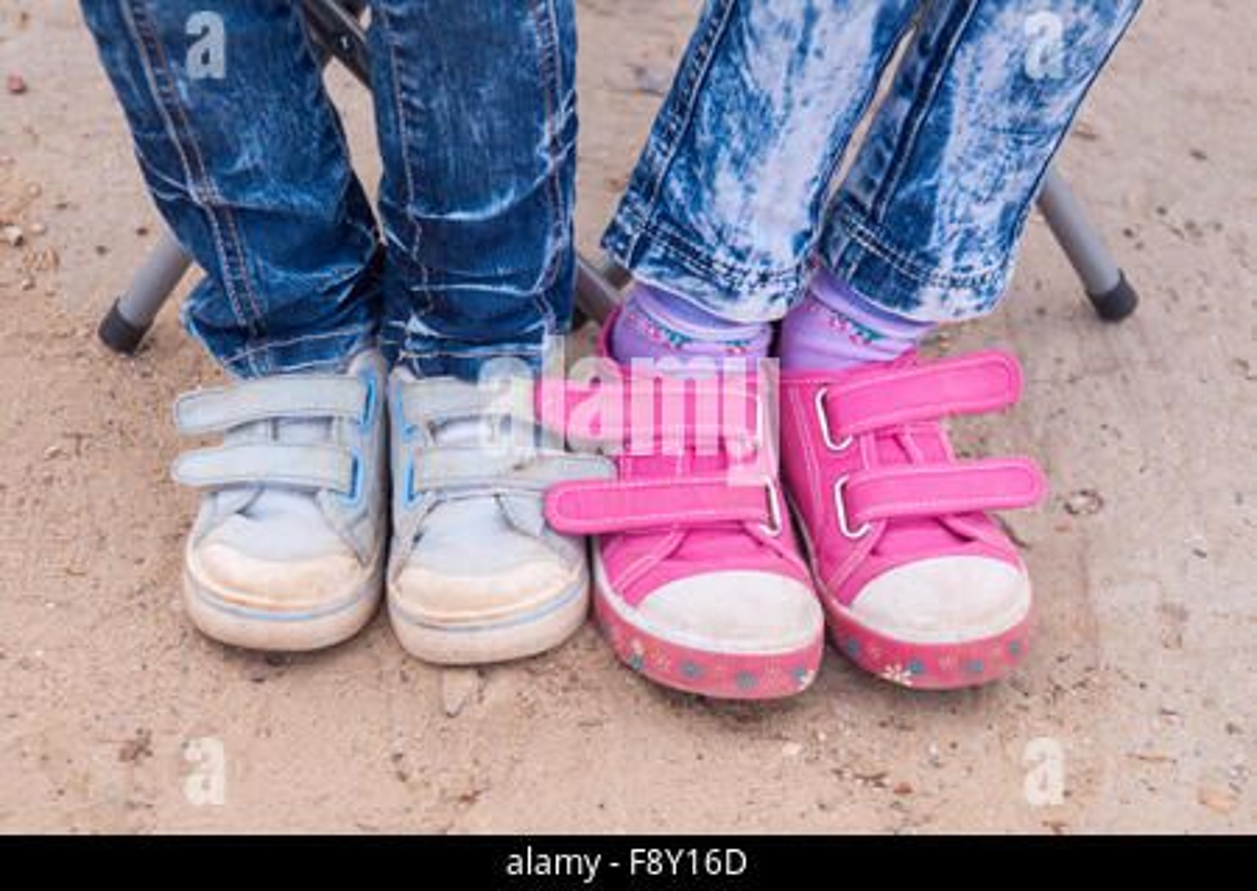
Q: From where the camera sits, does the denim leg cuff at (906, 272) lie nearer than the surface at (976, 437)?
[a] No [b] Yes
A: b
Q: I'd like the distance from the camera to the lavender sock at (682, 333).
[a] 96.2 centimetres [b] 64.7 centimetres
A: b
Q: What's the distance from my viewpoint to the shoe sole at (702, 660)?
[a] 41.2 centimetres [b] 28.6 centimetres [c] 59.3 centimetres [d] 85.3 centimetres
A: c
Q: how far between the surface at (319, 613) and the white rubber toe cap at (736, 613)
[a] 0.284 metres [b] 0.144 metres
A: b
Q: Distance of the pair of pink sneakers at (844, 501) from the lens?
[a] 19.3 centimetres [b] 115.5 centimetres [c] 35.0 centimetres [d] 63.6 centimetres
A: d
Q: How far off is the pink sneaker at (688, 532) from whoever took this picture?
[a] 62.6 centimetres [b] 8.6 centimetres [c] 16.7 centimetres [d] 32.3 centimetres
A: a
